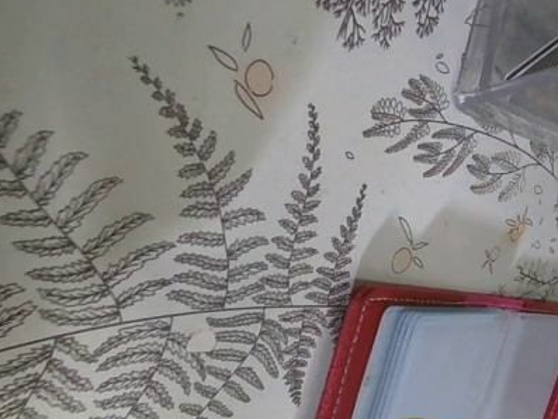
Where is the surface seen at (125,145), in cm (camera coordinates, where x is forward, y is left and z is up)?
(10.0, 2.8, 1.2)

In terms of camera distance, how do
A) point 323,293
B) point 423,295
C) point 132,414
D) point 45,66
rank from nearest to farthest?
point 45,66 → point 132,414 → point 323,293 → point 423,295

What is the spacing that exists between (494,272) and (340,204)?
0.088 meters

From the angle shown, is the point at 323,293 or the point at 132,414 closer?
the point at 132,414

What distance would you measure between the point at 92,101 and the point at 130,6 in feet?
0.058

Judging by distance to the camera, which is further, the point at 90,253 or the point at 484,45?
the point at 484,45

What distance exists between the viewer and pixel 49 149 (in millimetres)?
91

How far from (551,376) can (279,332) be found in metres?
0.158

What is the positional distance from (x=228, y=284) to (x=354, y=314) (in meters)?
0.039

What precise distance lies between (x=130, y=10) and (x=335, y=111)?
5.4 centimetres

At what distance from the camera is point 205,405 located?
0.411ft

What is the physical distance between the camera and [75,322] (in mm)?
100

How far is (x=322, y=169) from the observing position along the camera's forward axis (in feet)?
0.435

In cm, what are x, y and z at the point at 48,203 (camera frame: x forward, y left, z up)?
(9.3, 4.0, 0.1)

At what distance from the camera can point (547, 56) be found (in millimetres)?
151

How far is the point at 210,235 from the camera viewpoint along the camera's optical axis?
0.380ft

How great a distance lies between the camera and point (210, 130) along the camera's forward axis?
110 mm

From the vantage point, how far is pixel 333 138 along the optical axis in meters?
0.133

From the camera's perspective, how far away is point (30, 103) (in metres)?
0.088

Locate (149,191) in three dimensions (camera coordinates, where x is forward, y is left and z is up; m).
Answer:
(0.105, 0.025, 0.003)

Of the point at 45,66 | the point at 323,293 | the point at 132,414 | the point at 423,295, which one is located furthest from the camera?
the point at 423,295

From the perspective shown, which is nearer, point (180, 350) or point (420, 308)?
point (180, 350)

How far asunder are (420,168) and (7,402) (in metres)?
0.118
